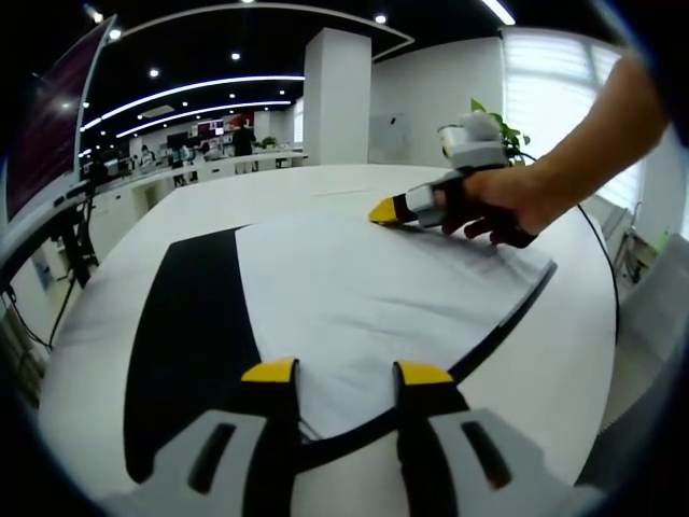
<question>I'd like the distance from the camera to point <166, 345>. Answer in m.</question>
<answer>Around 0.118 m.</answer>
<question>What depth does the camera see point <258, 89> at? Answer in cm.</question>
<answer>473.7 cm or so.</answer>
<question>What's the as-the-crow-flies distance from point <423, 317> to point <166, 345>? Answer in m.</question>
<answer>Estimated: 0.191 m.</answer>
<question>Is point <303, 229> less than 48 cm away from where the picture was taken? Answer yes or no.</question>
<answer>yes</answer>
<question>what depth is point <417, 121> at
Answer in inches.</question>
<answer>106.6 in.</answer>
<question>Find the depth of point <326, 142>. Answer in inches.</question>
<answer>I'd estimate 100.4 in.</answer>
